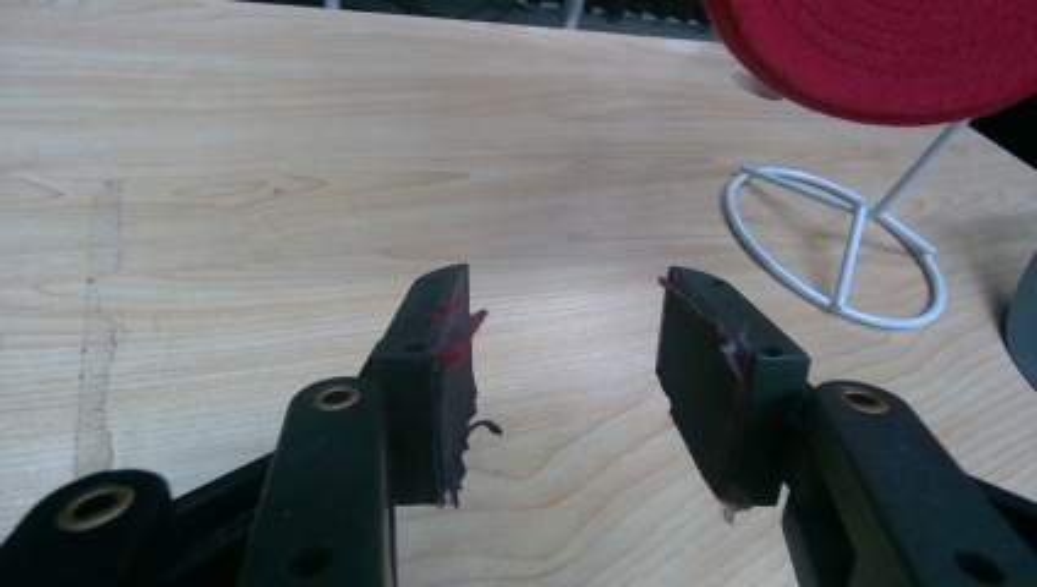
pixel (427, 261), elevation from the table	0mm
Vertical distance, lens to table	165mm
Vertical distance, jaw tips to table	86mm
